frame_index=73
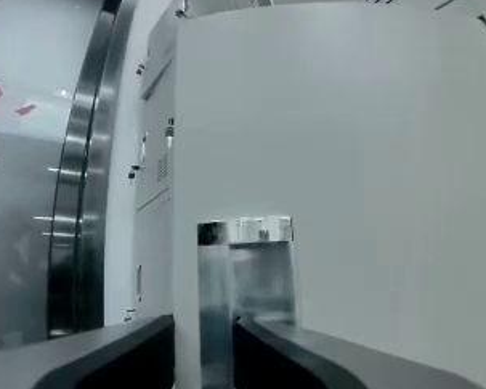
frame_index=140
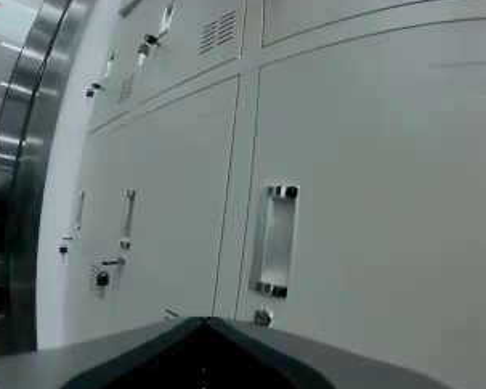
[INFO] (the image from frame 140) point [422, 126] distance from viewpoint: 16.8 centimeters.
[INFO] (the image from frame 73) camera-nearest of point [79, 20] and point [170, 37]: Point [170, 37].
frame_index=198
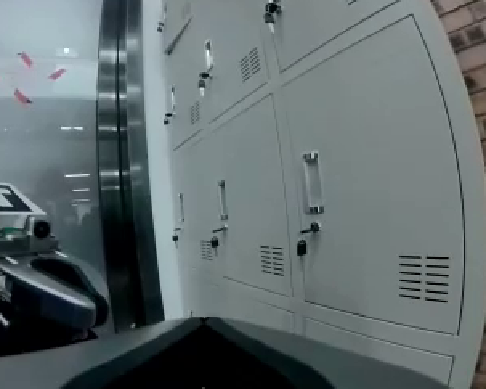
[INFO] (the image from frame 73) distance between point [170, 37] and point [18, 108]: 70.6 centimeters.
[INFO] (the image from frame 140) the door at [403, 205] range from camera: 16.9 centimeters.
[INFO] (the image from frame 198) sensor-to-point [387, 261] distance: 31.3 centimeters.
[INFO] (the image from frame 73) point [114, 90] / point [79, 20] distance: 73.1 centimeters.
